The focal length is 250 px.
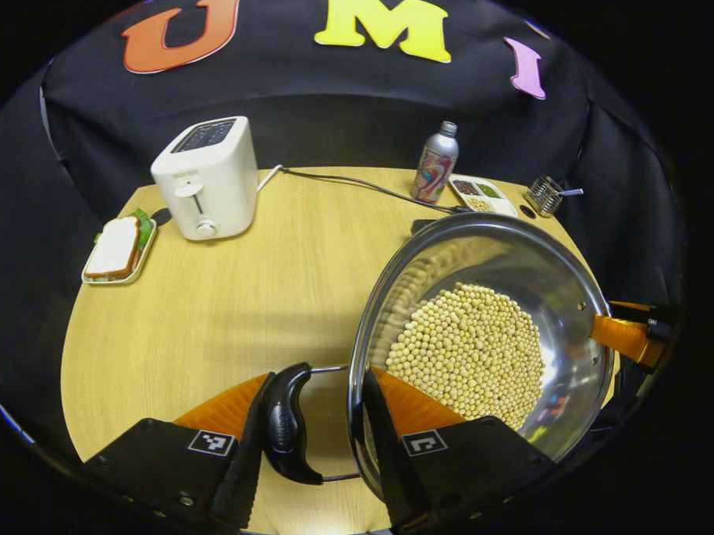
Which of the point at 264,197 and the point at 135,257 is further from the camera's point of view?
the point at 264,197

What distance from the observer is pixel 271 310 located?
22.6cm

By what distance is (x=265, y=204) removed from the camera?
316 millimetres

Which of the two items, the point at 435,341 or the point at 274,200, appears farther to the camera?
the point at 274,200

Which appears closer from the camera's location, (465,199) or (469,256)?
(469,256)

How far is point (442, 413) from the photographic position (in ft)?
0.291

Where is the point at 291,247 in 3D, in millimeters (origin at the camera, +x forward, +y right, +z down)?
(276, -74, -26)

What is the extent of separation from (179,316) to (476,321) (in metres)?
0.289

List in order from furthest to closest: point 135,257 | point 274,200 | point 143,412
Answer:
point 274,200 > point 135,257 > point 143,412

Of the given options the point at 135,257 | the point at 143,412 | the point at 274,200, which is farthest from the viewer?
the point at 274,200

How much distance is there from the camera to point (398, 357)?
18.4cm

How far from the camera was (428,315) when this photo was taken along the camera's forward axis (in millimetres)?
209

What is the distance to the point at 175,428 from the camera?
0.055 m

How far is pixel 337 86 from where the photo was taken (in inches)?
13.61

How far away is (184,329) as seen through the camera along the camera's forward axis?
193 mm

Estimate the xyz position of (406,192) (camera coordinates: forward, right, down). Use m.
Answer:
(0.377, 0.082, -0.136)

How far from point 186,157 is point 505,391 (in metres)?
0.372

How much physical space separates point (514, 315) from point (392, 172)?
32.7 cm

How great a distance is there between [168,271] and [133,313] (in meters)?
0.072

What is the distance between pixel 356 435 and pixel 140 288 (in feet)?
0.915

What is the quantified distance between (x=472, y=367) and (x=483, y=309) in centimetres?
6.6

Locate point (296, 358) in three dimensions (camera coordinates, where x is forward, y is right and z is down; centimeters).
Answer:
(20.3, -5.2, 9.2)

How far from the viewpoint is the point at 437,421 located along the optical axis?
0.083 metres
